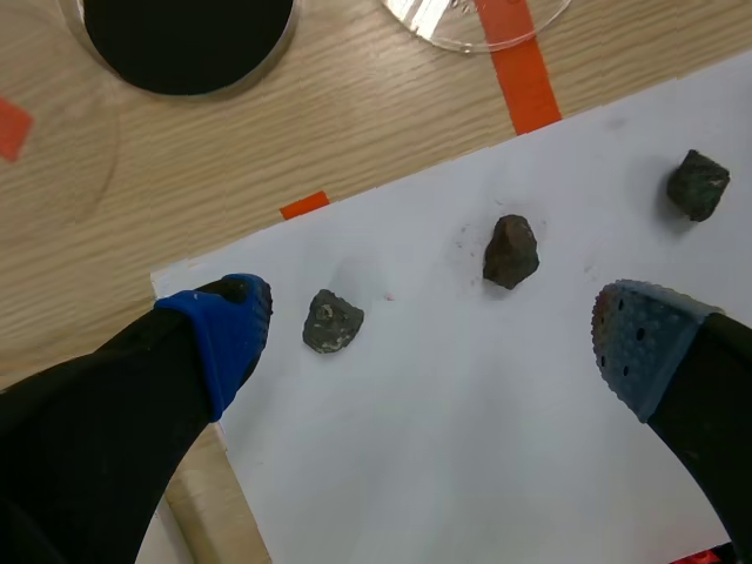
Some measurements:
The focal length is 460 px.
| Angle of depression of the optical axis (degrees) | 84 |
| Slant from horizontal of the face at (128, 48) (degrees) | 3 |
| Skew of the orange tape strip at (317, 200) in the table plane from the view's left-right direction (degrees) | 24 |
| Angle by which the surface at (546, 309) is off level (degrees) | 0 |
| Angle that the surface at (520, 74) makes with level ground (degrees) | 0 |
